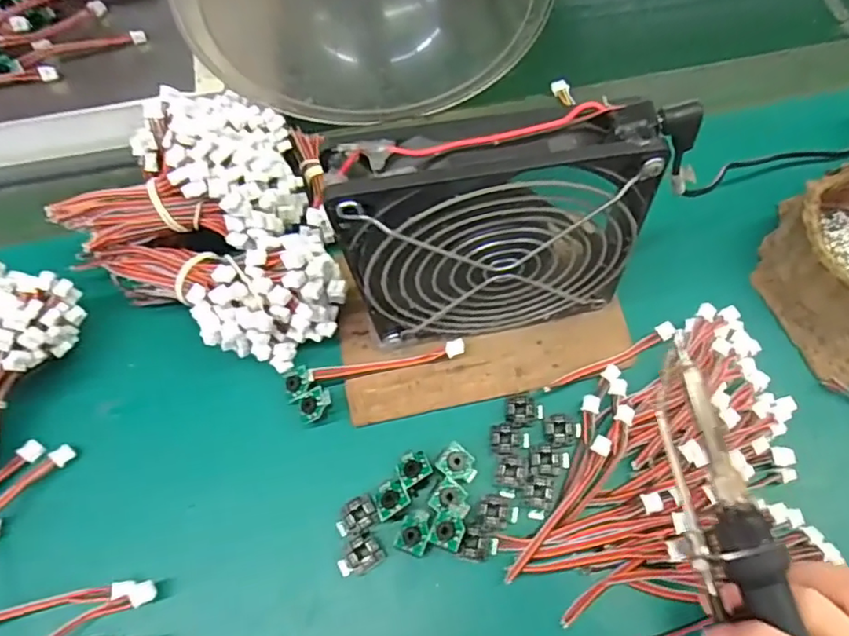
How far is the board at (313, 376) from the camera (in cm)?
27.8
